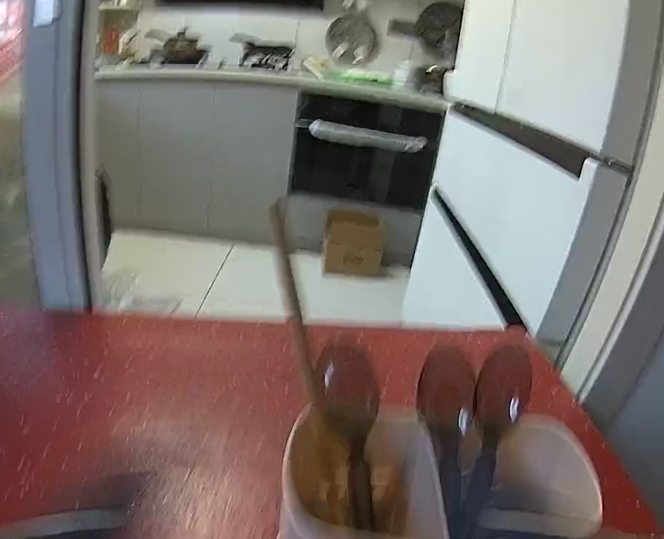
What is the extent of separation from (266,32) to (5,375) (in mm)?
2151

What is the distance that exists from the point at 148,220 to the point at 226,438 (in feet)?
6.09

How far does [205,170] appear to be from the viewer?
1901mm

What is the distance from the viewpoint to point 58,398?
1.197 ft

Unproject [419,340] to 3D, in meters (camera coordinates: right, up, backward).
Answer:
(0.111, -0.088, -0.555)

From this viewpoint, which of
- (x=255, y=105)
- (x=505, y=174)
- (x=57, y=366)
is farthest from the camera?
(x=255, y=105)

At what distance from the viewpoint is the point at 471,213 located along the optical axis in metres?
1.01

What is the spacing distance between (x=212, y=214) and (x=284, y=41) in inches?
38.37

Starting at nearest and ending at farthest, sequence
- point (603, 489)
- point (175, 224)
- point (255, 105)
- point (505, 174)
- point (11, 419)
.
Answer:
1. point (11, 419)
2. point (603, 489)
3. point (505, 174)
4. point (255, 105)
5. point (175, 224)

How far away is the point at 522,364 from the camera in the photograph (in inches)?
9.75

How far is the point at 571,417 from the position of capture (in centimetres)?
45.1

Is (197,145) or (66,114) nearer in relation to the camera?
(66,114)

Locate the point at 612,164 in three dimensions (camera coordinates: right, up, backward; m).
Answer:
(0.376, 0.150, -0.508)

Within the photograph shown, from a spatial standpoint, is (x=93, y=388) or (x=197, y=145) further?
(x=197, y=145)

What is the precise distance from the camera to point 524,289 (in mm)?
693

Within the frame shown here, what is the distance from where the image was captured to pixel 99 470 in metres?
0.30

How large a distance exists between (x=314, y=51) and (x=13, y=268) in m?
1.90

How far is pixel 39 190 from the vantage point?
0.47m

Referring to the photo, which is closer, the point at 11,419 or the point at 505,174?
the point at 11,419

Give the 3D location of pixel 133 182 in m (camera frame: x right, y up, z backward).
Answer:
(-0.910, 0.420, -1.920)

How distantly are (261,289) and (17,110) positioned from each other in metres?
1.24

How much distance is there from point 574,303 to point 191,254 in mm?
1603

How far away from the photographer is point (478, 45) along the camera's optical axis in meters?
1.03
